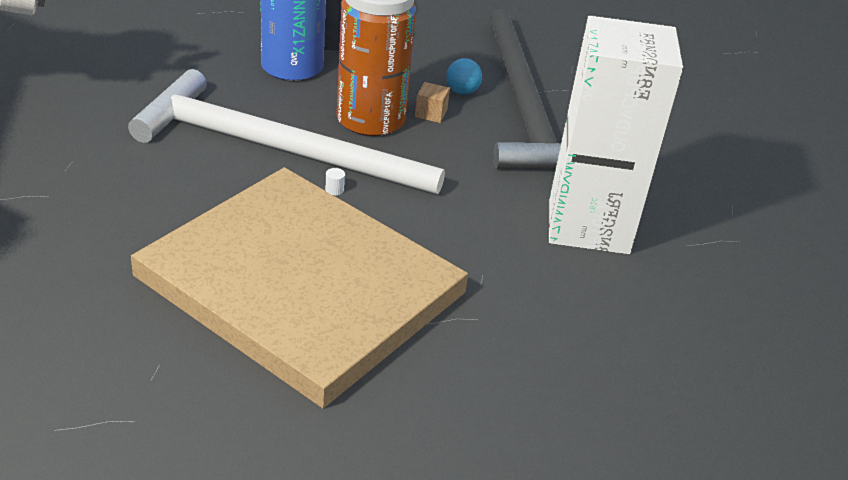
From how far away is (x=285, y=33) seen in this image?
1.10 metres

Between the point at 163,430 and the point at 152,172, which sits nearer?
the point at 163,430

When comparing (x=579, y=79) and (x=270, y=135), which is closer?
(x=579, y=79)

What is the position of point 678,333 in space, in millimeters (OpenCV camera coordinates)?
(218, 80, 886)

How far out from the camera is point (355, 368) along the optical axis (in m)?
0.80

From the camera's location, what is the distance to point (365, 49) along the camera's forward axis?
1009mm

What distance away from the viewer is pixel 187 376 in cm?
79.7

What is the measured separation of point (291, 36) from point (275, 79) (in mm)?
62

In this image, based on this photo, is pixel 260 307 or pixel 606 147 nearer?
pixel 260 307

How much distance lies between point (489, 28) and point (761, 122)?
34.9 cm

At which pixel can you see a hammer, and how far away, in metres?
[527,103], 1.114 metres

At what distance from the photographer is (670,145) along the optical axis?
44.03 inches

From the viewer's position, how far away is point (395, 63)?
40.34 inches

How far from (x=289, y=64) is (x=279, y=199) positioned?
0.798 ft

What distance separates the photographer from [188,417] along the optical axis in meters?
0.77

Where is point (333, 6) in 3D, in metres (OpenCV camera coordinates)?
(-0.103, -0.266, 1.176)

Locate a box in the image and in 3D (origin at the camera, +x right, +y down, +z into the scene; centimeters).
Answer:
(613, 133), at (16.2, -9.1, 88.4)

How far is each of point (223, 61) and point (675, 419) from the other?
65.3 cm

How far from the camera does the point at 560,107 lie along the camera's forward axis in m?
1.16
